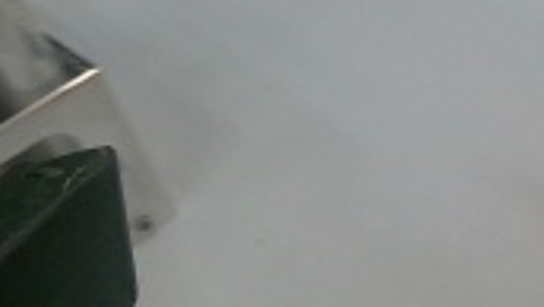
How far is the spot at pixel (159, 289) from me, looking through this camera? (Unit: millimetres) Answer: Approximately 259 mm.
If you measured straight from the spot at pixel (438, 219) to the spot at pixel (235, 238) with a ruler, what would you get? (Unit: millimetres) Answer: My estimate is 77 mm.
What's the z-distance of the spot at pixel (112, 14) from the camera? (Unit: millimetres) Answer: Depth: 419 mm.
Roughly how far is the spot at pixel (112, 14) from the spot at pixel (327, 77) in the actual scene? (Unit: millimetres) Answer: I get 156 mm.
